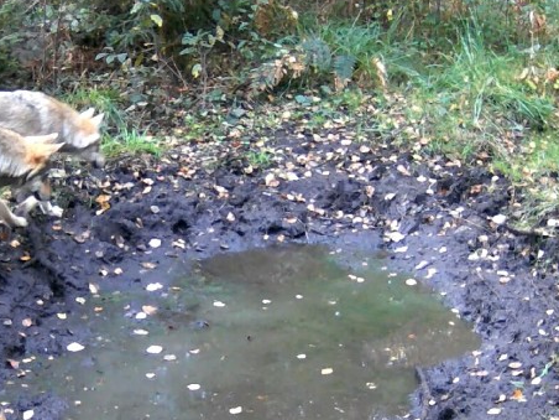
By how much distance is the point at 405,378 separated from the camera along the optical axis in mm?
7999

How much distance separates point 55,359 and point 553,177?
534 centimetres

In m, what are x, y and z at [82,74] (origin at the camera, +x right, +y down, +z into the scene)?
(-2.43, -1.67, 12.47)

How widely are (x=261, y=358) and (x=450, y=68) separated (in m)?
5.93

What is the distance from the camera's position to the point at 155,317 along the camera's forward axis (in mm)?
8818

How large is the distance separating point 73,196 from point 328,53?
4.38 m

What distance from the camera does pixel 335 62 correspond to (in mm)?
13226

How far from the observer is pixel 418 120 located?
1191cm

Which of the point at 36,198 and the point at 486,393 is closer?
the point at 486,393

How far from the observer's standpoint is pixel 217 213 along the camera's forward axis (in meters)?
10.5

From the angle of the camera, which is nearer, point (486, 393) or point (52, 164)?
point (486, 393)

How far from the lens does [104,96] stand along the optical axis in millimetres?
12123

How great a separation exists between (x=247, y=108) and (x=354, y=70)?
1555 mm

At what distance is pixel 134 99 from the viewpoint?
12.3 meters

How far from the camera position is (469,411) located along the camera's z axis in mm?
7244

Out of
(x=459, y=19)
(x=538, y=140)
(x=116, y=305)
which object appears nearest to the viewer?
(x=116, y=305)

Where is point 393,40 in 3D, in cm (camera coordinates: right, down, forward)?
(150, -224, 1378)

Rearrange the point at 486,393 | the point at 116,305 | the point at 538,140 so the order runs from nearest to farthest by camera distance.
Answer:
the point at 486,393
the point at 116,305
the point at 538,140

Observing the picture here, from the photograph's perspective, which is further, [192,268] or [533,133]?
[533,133]

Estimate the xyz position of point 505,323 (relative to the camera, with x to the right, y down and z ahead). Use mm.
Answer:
(1835, 932, 8510)

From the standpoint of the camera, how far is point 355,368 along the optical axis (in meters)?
8.14

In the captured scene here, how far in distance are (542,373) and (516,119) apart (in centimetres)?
484

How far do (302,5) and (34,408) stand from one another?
814 cm
